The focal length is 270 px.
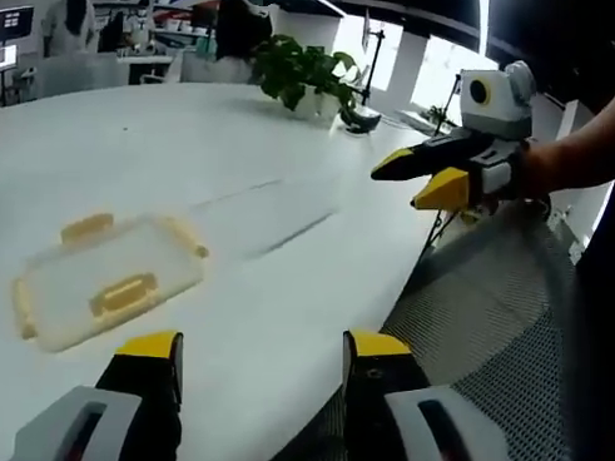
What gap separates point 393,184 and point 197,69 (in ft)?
8.10

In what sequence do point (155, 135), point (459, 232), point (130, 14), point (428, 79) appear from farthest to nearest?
point (428, 79), point (130, 14), point (155, 135), point (459, 232)

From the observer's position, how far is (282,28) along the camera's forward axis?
5236 millimetres

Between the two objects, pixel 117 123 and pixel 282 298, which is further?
pixel 117 123

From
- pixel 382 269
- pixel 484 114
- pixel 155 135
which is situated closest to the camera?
pixel 484 114

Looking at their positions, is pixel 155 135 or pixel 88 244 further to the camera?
pixel 155 135

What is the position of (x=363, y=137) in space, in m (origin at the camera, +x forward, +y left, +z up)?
(0.910, -0.211, 0.332)

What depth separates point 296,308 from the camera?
0.797ft

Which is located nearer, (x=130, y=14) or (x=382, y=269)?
(x=382, y=269)

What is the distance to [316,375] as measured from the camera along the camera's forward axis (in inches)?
7.60

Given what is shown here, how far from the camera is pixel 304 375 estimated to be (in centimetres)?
19.0

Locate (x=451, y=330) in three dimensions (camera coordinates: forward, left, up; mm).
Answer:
(252, -164, -113)

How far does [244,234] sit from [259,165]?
0.20 meters

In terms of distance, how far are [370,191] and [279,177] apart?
0.611ft

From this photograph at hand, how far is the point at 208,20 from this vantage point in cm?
331.2

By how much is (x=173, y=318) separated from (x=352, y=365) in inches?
6.60

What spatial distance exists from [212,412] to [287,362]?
0.07m

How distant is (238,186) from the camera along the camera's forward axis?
38.8 centimetres

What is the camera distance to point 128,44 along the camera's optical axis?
9.033ft

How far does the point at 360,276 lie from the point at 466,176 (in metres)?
0.17

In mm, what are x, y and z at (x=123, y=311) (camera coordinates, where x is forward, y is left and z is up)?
(164, 140, -67)

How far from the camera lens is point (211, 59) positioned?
216.1cm

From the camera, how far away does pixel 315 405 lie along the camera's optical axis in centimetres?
17.1
